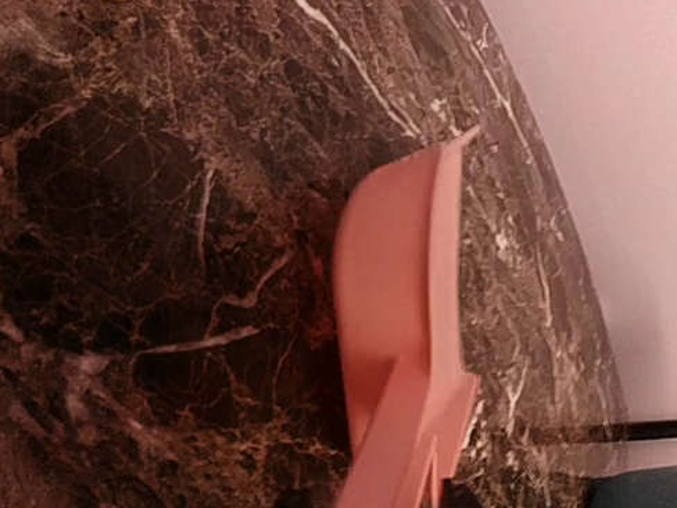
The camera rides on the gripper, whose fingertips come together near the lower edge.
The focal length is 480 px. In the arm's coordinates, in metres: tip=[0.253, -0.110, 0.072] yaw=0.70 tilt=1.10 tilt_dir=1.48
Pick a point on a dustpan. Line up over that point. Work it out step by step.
Dustpan: at (409, 390)
Going straight down, the gripper lands at: (202, 466)
Gap right in the picture: about 0.018 m
Gap up in the picture: about 0.026 m
Picture right, in the arm's axes = (cos(yaw), sin(yaw)) = (cos(0.70), sin(0.70)) = (0.765, 0.644)
Picture up, in the arm's axes = (-sin(yaw), cos(yaw)) = (-0.644, 0.765)
Move = gap right * picture right + gap up * picture up = 0.018 * (0.765, 0.644) + 0.026 * (-0.644, 0.765) = (-0.003, 0.031) m
New position = tip + move = (0.253, -0.110) + (-0.003, 0.031) = (0.250, -0.079) m
Distance to move = sqrt((-0.003)^2 + 0.031^2) = 0.031 m
Lined up before moving (within 0.02 m)? 0.031 >= 0.02, so no
